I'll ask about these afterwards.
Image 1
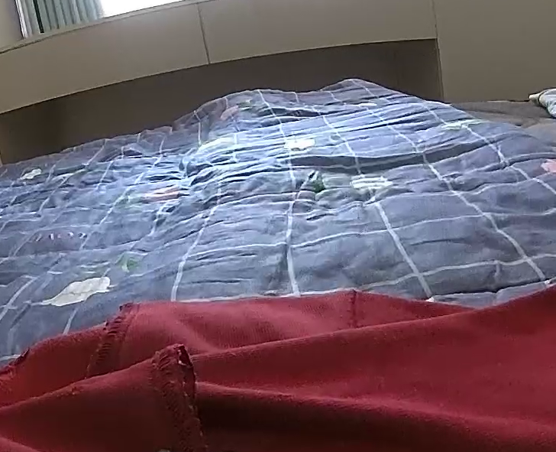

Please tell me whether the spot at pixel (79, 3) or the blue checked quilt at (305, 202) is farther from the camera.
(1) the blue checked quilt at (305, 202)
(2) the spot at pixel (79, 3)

2

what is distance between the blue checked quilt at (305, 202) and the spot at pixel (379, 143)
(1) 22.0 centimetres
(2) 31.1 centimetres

1

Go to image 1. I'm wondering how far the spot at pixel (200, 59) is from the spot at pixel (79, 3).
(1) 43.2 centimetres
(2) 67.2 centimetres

2

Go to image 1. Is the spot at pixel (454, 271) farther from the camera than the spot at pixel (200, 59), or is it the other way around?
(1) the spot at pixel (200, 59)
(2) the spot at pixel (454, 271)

1

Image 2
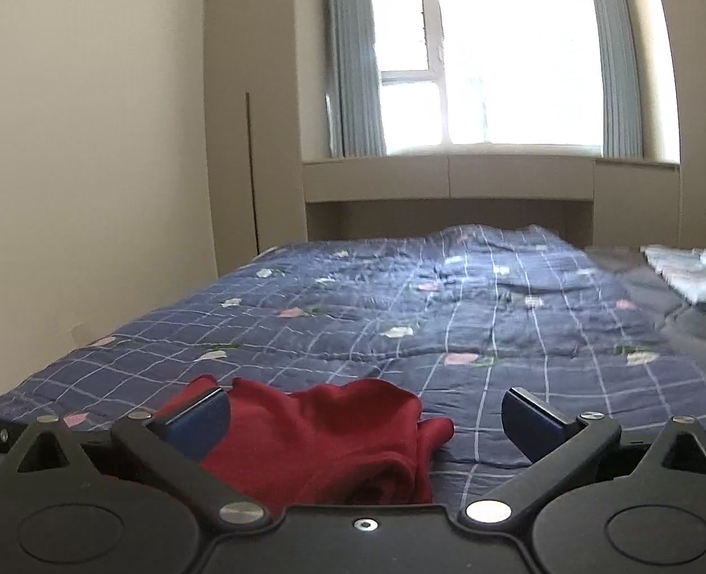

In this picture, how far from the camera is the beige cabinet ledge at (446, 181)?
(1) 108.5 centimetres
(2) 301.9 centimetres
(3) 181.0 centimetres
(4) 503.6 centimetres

3

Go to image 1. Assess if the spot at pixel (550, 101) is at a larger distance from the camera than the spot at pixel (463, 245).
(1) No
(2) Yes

2

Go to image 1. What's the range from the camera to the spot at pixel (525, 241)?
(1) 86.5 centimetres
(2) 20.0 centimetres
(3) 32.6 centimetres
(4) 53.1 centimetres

3

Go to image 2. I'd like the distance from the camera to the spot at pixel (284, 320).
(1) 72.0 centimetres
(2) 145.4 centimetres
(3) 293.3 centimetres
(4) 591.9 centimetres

1

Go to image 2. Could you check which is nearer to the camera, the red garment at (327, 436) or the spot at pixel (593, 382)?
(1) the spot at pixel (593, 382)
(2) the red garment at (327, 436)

2

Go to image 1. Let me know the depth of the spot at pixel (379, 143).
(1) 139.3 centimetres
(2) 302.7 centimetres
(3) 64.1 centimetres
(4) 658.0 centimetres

3

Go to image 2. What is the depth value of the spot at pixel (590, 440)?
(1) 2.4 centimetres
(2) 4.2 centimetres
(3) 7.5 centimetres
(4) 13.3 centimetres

3

